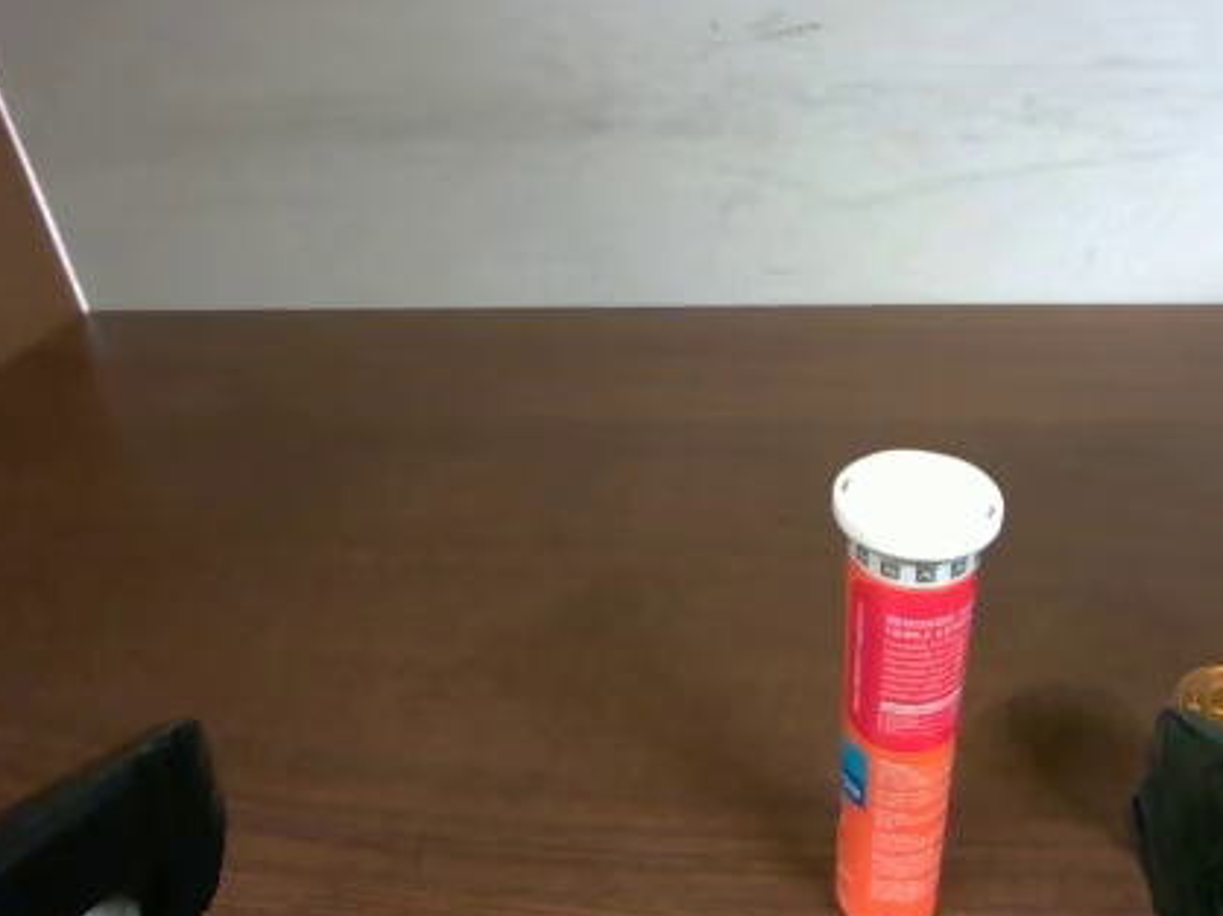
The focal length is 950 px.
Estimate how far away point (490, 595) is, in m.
0.393
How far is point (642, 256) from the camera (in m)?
0.624
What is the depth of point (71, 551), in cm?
44.0
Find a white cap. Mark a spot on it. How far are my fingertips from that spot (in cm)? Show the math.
Where the fingertips would meet: at (679, 765), depth ~ 9.5 cm
White cap: at (914, 498), depth ~ 18.9 cm
Ahead = object depth - fingertip depth = 18.9 - 9.5 = 9.4 cm
Right of the fingertips ~ 4.6 cm
Down from the fingertips ~ -2.0 cm
Total distance = sqrt(ahead**2 + right**2 + down**2) = sqrt(9.4**2 + 4.6**2 + (-2.0)**2) = 10.7 cm
